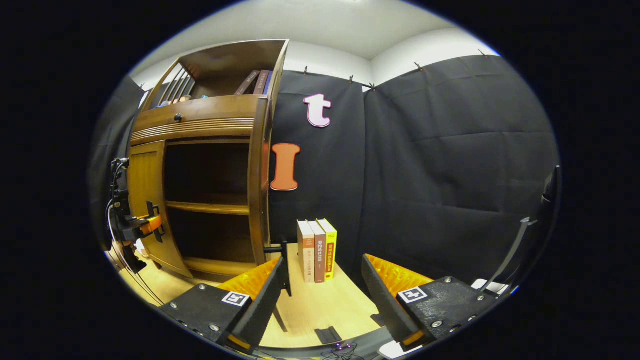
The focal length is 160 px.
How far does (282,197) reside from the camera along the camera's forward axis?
1.021 meters

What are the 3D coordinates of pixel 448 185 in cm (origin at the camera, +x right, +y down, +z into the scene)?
(61.9, 0.8, 60.3)

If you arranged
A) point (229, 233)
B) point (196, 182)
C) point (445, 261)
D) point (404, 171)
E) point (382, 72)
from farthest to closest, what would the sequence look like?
point (382, 72)
point (404, 171)
point (229, 233)
point (196, 182)
point (445, 261)

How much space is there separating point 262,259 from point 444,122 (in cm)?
96.9

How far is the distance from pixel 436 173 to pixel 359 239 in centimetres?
82.8

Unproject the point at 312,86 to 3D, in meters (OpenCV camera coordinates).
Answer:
(-0.071, -0.857, 1.036)

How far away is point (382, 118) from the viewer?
43.46 inches

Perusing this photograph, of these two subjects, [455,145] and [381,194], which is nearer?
[455,145]

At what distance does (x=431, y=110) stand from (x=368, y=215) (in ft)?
3.034

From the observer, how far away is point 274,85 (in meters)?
0.480

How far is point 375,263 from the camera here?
120 mm

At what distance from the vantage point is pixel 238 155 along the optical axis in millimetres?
755

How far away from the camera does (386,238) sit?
3.099 ft

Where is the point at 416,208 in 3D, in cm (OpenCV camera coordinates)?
(52.7, 15.5, 77.5)

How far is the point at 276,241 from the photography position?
1028 millimetres

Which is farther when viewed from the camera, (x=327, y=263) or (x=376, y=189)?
(x=376, y=189)

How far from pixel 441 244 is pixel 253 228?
0.841 m

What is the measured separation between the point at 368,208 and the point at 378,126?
0.737m

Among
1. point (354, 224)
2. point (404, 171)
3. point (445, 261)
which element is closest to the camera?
point (445, 261)

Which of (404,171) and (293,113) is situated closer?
(404,171)

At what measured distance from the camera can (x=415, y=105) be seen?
2.569 ft

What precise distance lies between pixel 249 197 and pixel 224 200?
1.620 feet

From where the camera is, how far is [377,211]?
1.062 m
